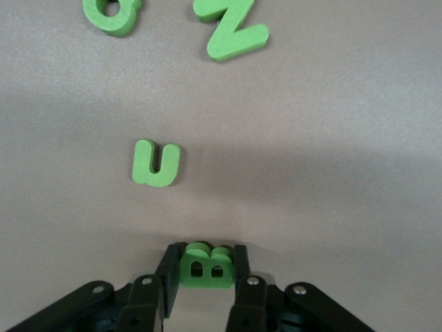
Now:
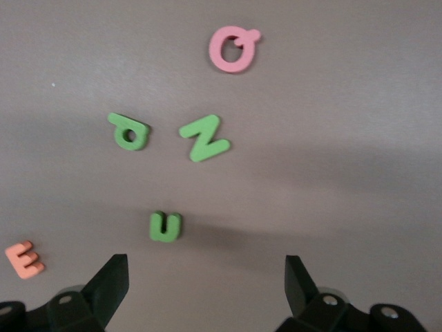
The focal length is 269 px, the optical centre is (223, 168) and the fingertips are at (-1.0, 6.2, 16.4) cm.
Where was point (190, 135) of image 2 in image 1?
[210, 12]
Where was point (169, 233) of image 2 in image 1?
[162, 174]
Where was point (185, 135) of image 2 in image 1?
[201, 11]
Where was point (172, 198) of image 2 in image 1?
[171, 122]
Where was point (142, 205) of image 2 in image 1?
[124, 130]
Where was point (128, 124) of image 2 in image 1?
out of view
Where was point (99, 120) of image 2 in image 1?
out of view
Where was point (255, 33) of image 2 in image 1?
out of view
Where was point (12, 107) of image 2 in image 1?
out of view
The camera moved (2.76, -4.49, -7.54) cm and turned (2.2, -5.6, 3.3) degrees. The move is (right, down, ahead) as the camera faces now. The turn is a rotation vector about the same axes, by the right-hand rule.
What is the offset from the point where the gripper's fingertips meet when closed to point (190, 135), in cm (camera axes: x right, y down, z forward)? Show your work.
In image 1: (210, 12)
Lens distortion: small
With the camera's turn undone = (210, 12) rotated by (-2.2, 5.6, -3.3) degrees = (228, 26)
Shift in y = 26 - 135 = -109 px
Pixels from centre = 26 - 168 = -142 px
Depth = (focal length * move down - pixels from centre * move ahead) / shift = (269 * (-4.49) - (-142) * (-7.54)) / (-109) = (-1207.81 - 1070.68) / (-109) = -2278.49 / (-109) = 20.9 cm
Right of the camera = (x - centre x) * depth / focal length = (190 - 223) * 20.9 / 269 = -2.6 cm
Down from the camera = (y - centre y) * depth / focal length = (135 - 168) * 20.9 / 269 = -2.6 cm
Offset = (right, down, depth) - fingertips = (-2.6, -2.6, 20.9) - (-1.0, 6.2, 16.4) = (-1.6, -8.8, 4.5) cm
If I closed now, would that point be between the fingertips? no
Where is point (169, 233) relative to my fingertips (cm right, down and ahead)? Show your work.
In image 1: (162, 174)
Lens distortion: small
With the camera's turn undone = (162, 174) rotated by (-2.2, 5.6, -3.3) degrees = (190, 187)
Shift in y = 187 - 233 = -46 px
Pixels from centre = 187 - 168 = 19 px
Depth = (focal length * move down - pixels from centre * move ahead) / shift = (269 * (-4.49) - 19 * (-7.54)) / (-46) = (-1207.81 - (-143.26)) / (-46) = -1064.55 / (-46) = 23.1 cm
Right of the camera = (x - centre x) * depth / focal length = (169 - 223) * 23.1 / 269 = -4.6 cm
Down from the camera = (y - centre y) * depth / focal length = (233 - 168) * 23.1 / 269 = 5.6 cm
Offset = (right, down, depth) - fingertips = (-4.6, 5.6, 23.1) - (-1.0, 6.2, 16.4) = (-3.6, -0.6, 6.7) cm
If I closed now, would that point be between the fingertips? no
